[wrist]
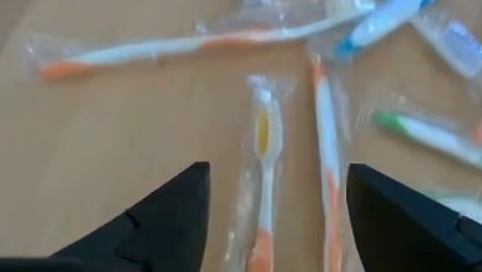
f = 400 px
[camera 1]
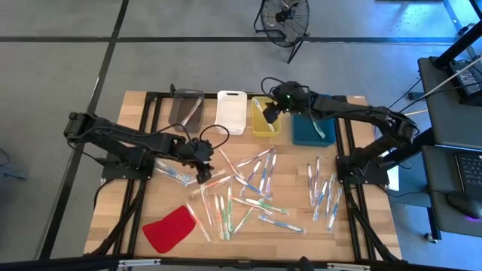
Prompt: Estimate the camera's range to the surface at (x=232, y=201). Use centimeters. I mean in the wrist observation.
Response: 20.5

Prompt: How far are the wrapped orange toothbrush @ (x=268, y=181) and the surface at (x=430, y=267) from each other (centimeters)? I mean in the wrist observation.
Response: 14.1

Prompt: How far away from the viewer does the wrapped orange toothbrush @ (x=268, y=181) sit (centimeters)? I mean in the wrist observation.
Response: 20.9

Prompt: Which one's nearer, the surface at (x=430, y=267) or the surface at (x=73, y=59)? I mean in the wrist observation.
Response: surface at (x=430, y=267)

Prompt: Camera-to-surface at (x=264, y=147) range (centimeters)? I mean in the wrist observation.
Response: 21.1

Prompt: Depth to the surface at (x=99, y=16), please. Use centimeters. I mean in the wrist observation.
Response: 20.7

